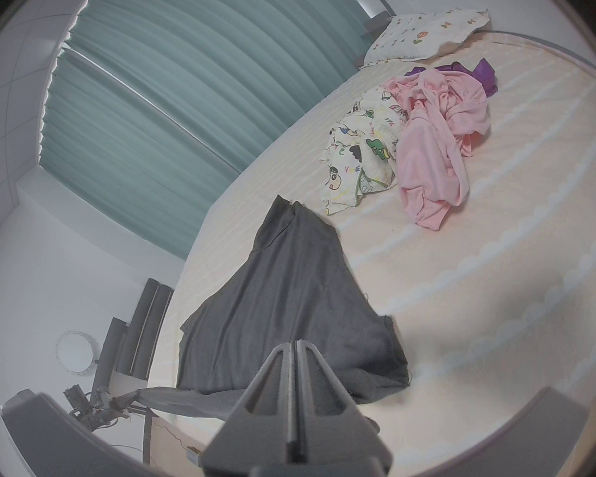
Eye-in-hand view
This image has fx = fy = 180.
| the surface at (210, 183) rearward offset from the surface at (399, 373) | 62.1 inches. |
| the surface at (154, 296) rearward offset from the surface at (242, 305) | 56.9 inches. |
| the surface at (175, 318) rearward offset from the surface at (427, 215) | 17.8 inches. |
